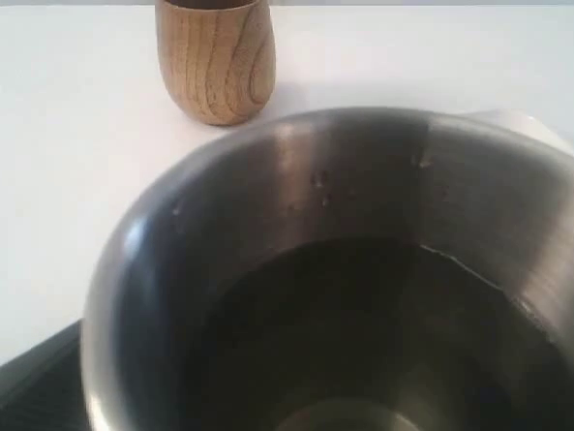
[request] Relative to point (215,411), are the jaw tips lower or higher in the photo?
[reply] higher
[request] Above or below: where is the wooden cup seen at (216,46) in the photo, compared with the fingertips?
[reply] above
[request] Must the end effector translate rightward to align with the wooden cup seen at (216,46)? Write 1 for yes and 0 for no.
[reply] 0
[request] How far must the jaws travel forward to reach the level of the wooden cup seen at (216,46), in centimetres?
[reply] 19.8 centimeters
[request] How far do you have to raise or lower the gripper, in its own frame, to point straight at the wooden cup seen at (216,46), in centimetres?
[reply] up by 6.4 centimeters
